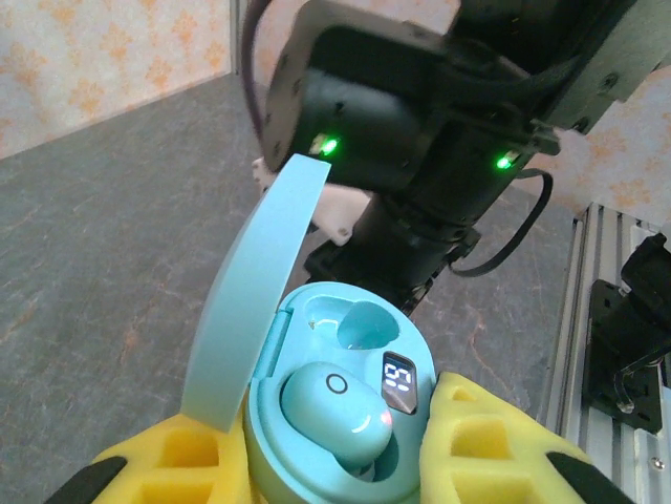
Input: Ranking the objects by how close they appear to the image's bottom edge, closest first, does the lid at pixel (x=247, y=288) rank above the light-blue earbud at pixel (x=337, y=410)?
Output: No
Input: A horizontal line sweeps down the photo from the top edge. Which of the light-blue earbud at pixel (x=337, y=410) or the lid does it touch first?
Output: The lid
